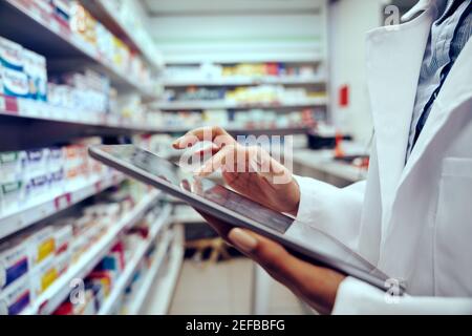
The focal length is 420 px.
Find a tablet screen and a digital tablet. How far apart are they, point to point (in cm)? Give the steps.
Tablet screen: pixel (239, 205), depth ≈ 31.6 cm
Digital tablet: pixel (240, 211), depth ≈ 29.5 cm
Offset in the image plane ≈ 0.3 cm
Depth offset = 31.6 - 29.5 = 2.1 cm
Distance = sqrt(offset in the image plane^2 + depth offset^2) = sqrt(0.3^2 + 2.1^2) = 2.1 cm
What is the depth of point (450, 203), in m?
0.326
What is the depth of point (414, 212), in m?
0.342
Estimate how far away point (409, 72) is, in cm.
40.5
